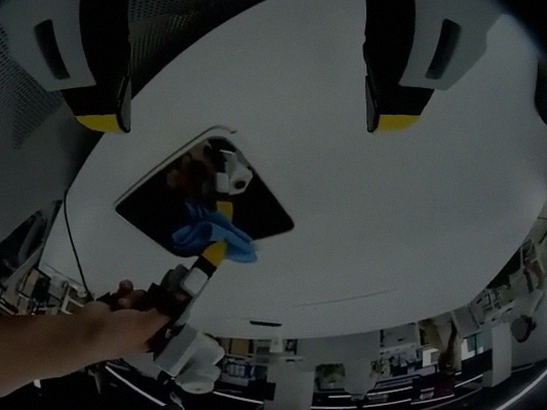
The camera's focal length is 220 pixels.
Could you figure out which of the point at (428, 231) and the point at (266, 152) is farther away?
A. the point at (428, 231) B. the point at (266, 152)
A
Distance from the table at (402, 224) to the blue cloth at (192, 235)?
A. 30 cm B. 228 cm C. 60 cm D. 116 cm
A
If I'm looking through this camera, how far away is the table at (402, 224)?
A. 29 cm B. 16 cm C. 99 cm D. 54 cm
A
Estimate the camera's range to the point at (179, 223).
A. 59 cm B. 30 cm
B
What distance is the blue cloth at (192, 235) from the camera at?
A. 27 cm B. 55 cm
A
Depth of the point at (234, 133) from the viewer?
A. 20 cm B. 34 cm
A
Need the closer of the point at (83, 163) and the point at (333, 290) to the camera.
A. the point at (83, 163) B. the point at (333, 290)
A
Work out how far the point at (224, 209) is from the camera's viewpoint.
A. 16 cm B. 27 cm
B
